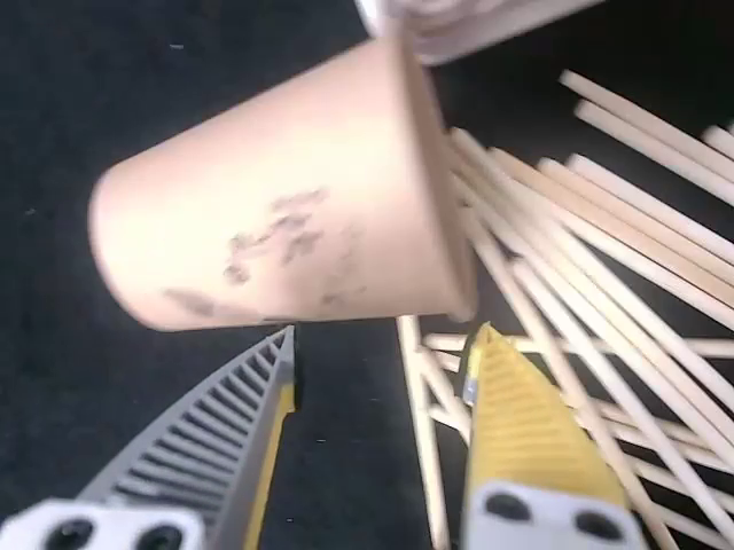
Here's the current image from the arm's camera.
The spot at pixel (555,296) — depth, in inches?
Roughly 6.9 inches
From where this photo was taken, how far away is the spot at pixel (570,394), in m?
Roughly 0.178 metres
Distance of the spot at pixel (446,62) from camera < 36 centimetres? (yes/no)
Yes
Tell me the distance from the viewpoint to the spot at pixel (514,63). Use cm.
Roughly 16.7 centimetres
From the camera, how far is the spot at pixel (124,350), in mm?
Roughly 190 millimetres
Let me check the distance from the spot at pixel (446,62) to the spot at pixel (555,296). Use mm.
Roughly 85 millimetres
